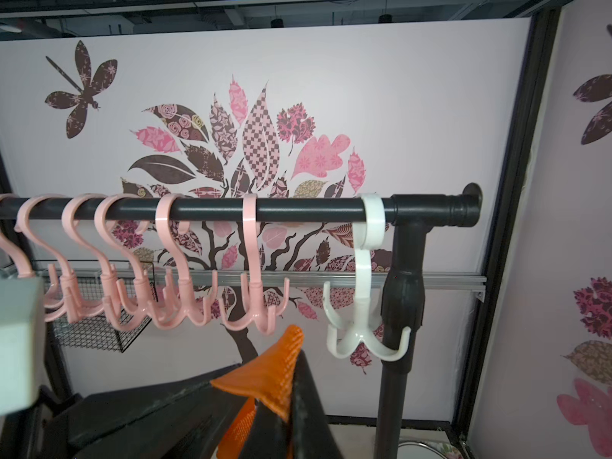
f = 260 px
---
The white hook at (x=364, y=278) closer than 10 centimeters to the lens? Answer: No
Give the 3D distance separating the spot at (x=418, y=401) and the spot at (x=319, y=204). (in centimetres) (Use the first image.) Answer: 84.6 centimeters
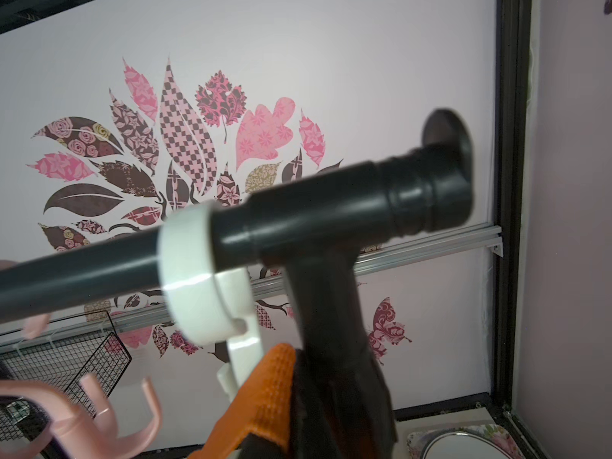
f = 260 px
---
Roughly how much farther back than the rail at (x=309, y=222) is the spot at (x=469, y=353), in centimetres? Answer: 61.8 centimeters
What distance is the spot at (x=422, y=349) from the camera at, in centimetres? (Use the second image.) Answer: 68.4 centimeters
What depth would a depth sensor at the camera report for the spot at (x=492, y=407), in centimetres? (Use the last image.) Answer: 69.0 centimeters
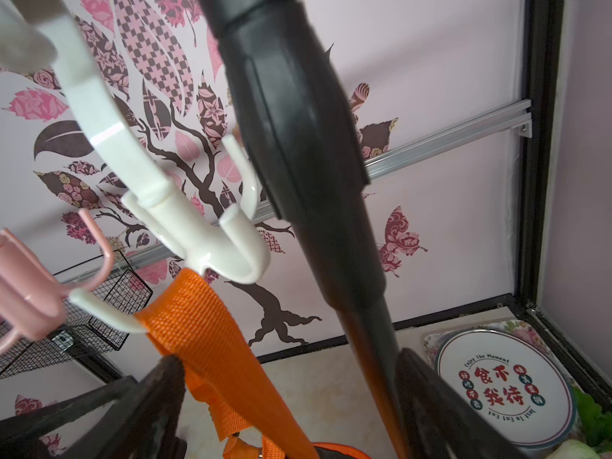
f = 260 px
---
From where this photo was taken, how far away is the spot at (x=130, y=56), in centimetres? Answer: 39.7 centimeters
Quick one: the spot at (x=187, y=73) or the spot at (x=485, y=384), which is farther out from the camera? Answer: The spot at (x=485, y=384)
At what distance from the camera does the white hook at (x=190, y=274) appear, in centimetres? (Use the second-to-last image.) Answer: 7.0 centimeters
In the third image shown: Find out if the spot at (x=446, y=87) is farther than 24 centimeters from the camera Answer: Yes
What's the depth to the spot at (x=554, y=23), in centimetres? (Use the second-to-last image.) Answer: 39.2 centimeters
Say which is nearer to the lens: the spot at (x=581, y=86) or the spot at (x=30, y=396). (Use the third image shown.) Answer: The spot at (x=581, y=86)
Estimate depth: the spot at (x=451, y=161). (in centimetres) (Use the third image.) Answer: 53.2 centimeters
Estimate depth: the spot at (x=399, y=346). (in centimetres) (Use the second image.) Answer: 67.9 centimeters
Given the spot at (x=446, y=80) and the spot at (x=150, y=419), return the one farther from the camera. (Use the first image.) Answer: The spot at (x=446, y=80)
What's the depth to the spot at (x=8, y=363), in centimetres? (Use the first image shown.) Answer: 7.1 centimeters
